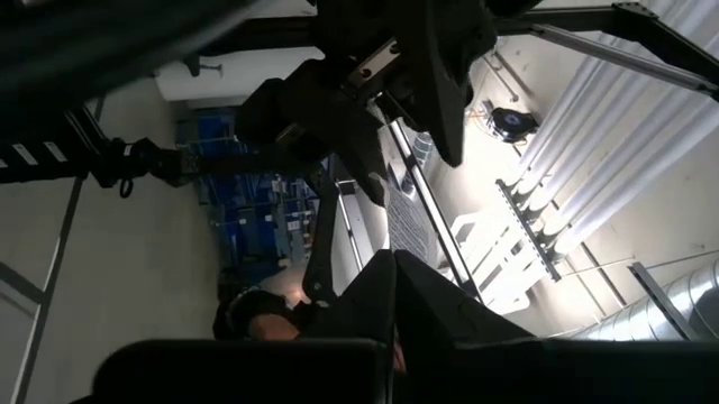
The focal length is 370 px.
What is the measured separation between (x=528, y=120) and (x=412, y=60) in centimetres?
289.9

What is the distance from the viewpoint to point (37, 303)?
6.256ft

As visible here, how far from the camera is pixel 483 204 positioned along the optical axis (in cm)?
327.1

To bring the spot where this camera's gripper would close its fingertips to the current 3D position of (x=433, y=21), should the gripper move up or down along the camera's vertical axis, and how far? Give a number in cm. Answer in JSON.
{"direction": "up", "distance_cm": 8.8}

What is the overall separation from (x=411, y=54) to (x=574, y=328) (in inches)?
121.49

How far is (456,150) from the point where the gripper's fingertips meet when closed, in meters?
0.062

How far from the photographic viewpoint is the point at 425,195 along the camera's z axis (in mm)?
3077

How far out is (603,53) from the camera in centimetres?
61.1

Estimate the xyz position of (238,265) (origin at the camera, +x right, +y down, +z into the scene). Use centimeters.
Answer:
(-182.6, 89.0, 539.2)

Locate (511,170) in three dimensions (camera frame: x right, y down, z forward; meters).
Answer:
(0.977, -0.232, 2.367)

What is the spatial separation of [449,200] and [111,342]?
10.236 feet

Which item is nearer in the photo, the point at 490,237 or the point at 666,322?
the point at 666,322

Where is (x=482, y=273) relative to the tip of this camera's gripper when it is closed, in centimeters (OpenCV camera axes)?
(98.1, 53.8, 287.3)

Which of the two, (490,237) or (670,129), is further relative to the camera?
(490,237)

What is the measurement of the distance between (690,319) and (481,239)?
1.542 meters

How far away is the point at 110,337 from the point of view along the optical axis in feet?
8.026

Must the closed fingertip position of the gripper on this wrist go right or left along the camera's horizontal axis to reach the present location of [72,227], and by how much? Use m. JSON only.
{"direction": "left", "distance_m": 1.817}

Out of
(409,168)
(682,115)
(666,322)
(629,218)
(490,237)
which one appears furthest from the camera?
(409,168)

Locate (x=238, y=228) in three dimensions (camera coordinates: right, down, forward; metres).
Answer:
(-1.794, 0.334, 5.303)

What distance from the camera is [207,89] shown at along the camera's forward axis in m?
4.107

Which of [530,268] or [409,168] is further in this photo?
[409,168]

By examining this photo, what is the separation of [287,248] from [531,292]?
339.1 cm

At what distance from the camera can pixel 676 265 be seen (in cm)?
182.3

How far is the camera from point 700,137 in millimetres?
1340

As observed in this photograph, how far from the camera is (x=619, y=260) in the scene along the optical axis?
2180 mm

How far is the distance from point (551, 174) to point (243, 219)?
428.0cm

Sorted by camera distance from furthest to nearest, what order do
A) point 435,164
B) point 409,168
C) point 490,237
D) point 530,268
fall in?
point 435,164
point 409,168
point 490,237
point 530,268
